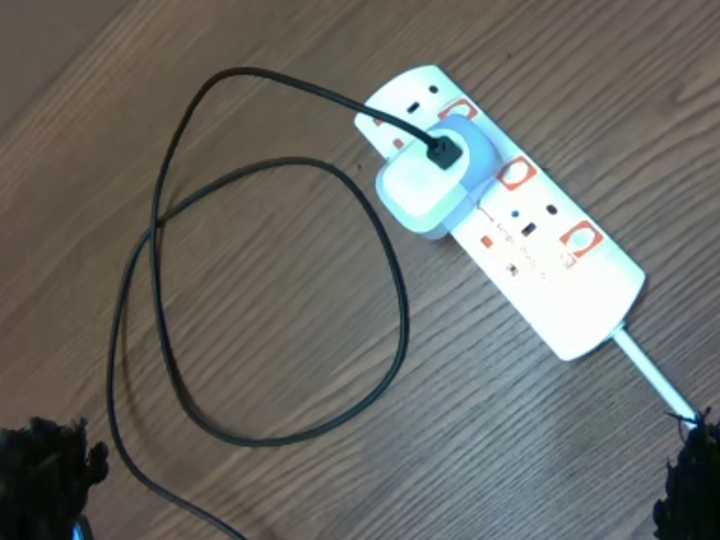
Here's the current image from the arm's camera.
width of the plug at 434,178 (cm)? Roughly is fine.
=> ~7 cm.
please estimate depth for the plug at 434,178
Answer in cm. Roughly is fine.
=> ~34 cm.
